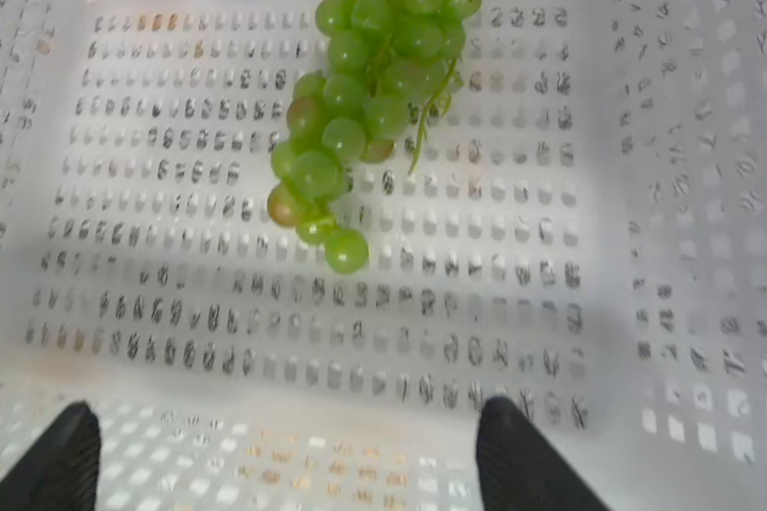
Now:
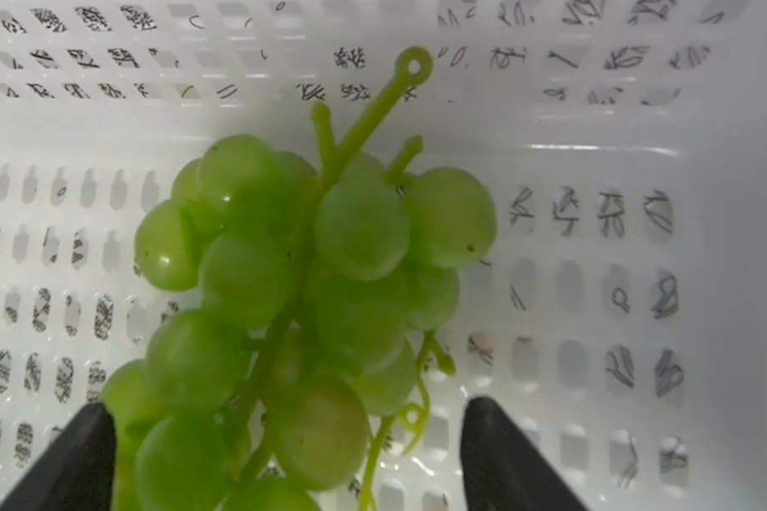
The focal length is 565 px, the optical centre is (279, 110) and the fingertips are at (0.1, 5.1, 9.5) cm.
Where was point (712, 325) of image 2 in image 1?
[585, 62]
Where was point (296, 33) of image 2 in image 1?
out of view
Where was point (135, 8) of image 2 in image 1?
out of view
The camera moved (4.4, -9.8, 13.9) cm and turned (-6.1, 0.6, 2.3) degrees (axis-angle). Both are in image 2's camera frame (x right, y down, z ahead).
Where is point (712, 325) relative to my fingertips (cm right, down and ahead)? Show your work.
Same point in image 1: (585, 62)
Lens distortion: small
Corrected for the turn = (585, 62) rotated by (6.1, -0.6, -2.3) degrees = (579, -11)
Shift in y = -11 - 325 = -336 px
Pixels from centre = -11 - 110 = -121 px
Depth = (focal length * move down - pixels from centre * move ahead) / shift = (565 * (-9.8) - (-121) * 13.9) / (-336) = (-5537 - (-1681.9)) / (-336) = -3855.1 / (-336) = 11.5 cm
Right of the camera ≈ 8.8 cm
Down from the camera ≈ 4.1 cm
From the fingertips = (right, down, depth) - fingertips = (8.8, 4.1, 11.5) - (0.1, 5.1, 9.5) = (8.7, -1.0, 2.0) cm
Is that point where the fingertips would close? no
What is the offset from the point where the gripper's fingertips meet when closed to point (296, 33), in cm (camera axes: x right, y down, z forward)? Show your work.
Same point in image 1: out of view, so can't triangulate
Depth by eye ≈ 11.6 cm
Right of the camera = (x - centre x) * depth / focal length = (296 - 279) * 11.6 / 565 = 0.3 cm
Down from the camera = (y - centre y) * depth / focal length = (33 - 110) * 11.6 / 565 = -1.6 cm
From the fingertips = (right, down, depth) - fingertips = (0.3, -1.6, 11.6) - (0.1, 5.1, 9.5) = (0.2, -6.7, 2.1) cm
Is that point where the fingertips would close? no
